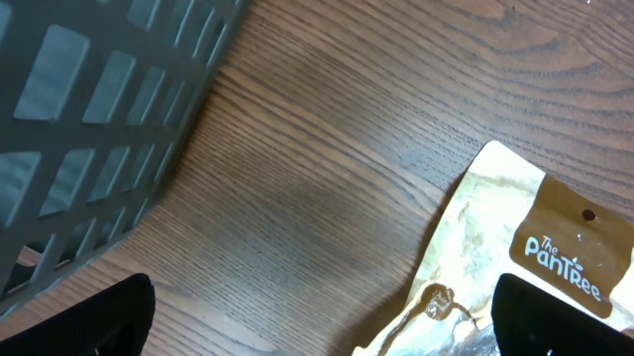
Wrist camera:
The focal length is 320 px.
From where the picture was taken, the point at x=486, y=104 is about 0.213 metres away.
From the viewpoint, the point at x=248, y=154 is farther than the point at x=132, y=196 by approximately 0.042 metres.
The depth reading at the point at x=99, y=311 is 0.072 metres.
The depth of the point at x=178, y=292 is 0.243 metres.
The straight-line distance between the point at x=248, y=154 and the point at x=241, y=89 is 0.046 metres.
